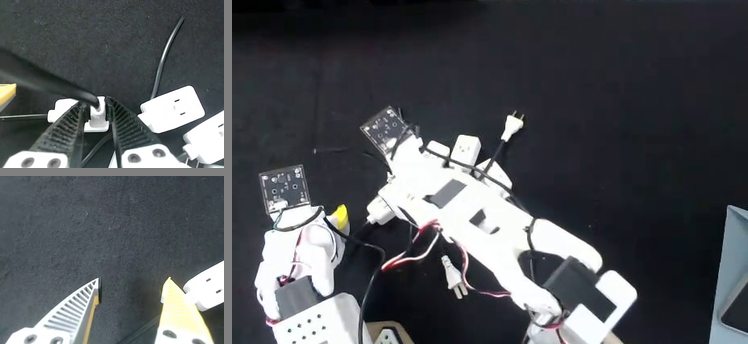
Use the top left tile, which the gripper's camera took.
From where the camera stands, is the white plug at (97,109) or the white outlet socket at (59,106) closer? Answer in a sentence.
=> Looking at the white plug at (97,109) and the white outlet socket at (59,106), what sits nearer the lens is the white plug.
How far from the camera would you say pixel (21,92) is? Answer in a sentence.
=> Along the camera's viewing axis, pixel (21,92) is 161 mm out.
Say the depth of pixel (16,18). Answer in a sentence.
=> Seen from the camera, pixel (16,18) lies at a depth of 175 mm.
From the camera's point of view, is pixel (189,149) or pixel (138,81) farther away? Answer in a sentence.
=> Between pixel (138,81) and pixel (189,149), the greater distance from the camera belongs to pixel (138,81).
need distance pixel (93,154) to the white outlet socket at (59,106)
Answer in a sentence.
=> The distance separating pixel (93,154) and the white outlet socket at (59,106) is roughly 54 mm.
